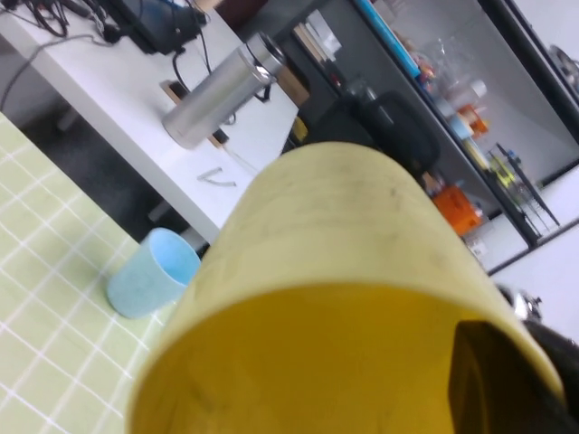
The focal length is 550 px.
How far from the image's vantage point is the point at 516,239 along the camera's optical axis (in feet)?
10.182

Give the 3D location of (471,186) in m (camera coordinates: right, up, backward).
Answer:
(0.988, 0.200, -3.012)

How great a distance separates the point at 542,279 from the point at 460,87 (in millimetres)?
1171

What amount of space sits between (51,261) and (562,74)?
2712 millimetres

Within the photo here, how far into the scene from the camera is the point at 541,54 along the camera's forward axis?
271.5 cm

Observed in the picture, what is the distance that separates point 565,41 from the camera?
8.953 ft

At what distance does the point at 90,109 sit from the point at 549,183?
2722mm

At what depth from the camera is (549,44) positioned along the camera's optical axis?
2742mm

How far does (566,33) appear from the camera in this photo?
2.718m

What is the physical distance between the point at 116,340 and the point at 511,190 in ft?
9.028

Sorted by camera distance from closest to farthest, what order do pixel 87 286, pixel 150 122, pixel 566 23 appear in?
pixel 87 286 < pixel 150 122 < pixel 566 23

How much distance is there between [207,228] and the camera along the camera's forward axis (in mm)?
1071

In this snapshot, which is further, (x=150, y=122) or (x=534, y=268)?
(x=534, y=268)

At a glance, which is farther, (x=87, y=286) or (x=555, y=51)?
(x=555, y=51)

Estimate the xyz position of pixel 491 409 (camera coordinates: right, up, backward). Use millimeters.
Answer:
(30, -28, -82)

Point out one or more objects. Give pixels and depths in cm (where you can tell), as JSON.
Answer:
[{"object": "green grid mat", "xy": [36, 299], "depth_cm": 66.4}, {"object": "steel flask", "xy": [222, 90], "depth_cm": 110.8}, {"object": "yellow cup", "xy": [335, 272]}, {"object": "pale teal cup", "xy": [155, 272], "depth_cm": 73.4}]

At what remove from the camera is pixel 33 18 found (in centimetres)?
101.2

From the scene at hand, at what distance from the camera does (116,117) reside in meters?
1.025
